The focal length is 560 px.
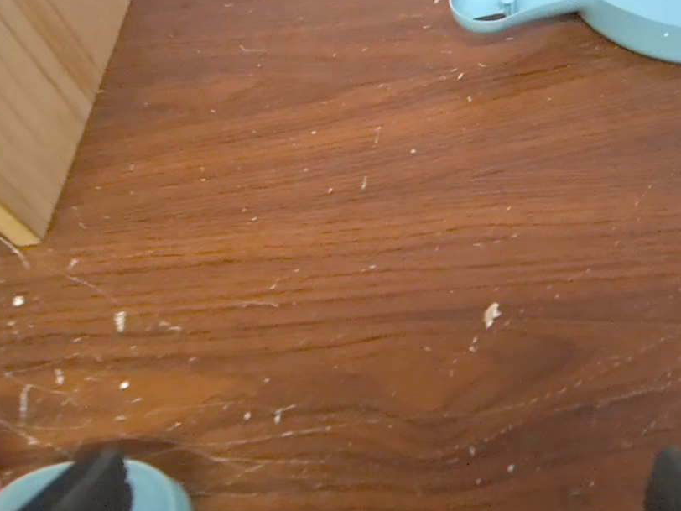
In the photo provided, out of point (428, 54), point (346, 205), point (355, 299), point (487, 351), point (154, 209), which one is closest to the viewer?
point (487, 351)

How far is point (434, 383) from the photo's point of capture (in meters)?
0.230

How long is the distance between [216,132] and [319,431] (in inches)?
6.89

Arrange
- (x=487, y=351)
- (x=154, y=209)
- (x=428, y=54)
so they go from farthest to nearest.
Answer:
1. (x=428, y=54)
2. (x=154, y=209)
3. (x=487, y=351)

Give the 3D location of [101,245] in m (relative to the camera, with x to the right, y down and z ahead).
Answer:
(-0.123, -0.007, 0.300)

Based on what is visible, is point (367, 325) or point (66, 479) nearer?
point (66, 479)

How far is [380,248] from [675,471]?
0.598ft

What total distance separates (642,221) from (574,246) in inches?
1.29

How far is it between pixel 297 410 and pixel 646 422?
13.0 centimetres

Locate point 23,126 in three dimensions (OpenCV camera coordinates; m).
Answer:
(-0.164, -0.064, 0.293)

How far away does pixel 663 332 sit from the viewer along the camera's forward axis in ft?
0.726

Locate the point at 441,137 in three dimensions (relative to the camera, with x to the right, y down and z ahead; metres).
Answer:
(0.055, -0.060, 0.294)

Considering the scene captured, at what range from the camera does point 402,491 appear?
0.702 ft

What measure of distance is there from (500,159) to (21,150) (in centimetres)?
24.5

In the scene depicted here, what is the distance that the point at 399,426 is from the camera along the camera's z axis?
226 millimetres

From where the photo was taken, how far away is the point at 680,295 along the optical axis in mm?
227

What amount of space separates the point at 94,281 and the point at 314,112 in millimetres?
144

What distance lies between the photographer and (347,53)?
34.5 centimetres

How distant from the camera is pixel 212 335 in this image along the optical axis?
26.1cm

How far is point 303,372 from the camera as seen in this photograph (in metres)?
0.244

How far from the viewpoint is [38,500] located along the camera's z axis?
0.082 metres

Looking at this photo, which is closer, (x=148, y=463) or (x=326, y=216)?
(x=148, y=463)

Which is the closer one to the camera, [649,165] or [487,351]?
[487,351]
